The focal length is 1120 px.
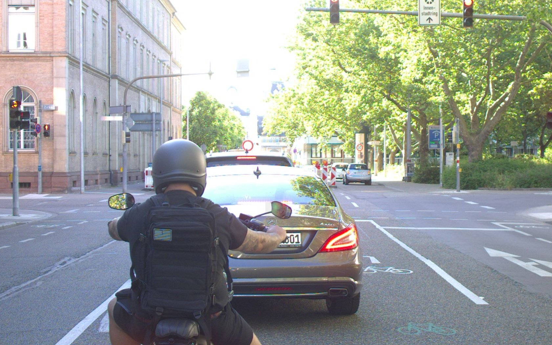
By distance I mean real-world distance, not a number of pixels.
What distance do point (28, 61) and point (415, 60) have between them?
65.3 ft

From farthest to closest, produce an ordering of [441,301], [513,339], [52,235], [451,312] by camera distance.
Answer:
1. [52,235]
2. [441,301]
3. [451,312]
4. [513,339]

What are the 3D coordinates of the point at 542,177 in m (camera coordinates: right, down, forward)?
(12.44, 0.24, 52.22)

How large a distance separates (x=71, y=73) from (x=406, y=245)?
102 ft

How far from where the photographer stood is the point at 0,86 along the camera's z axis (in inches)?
1909

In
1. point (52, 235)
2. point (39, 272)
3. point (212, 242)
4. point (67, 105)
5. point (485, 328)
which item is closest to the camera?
point (212, 242)

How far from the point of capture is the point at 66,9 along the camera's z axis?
48291 millimetres

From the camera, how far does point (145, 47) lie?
69971 mm

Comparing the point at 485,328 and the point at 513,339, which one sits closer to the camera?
the point at 513,339

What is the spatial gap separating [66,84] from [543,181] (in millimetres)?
22206

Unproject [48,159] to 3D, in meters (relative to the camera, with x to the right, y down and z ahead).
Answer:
(-9.78, -0.56, 48.47)

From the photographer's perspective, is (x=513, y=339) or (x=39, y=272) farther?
(x=39, y=272)

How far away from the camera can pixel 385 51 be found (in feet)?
226

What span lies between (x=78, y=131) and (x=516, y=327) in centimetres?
4014

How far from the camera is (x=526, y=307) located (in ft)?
38.1

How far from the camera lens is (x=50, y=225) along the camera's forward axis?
26683 millimetres

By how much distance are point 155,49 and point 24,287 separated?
61.7 meters

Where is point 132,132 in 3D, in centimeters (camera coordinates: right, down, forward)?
(-814, -223, 6374)

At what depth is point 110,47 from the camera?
190ft

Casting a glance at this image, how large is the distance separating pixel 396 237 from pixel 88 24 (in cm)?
3286

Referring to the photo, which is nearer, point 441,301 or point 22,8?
point 441,301

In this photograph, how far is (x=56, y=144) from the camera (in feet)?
159

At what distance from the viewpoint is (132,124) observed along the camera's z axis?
208 feet
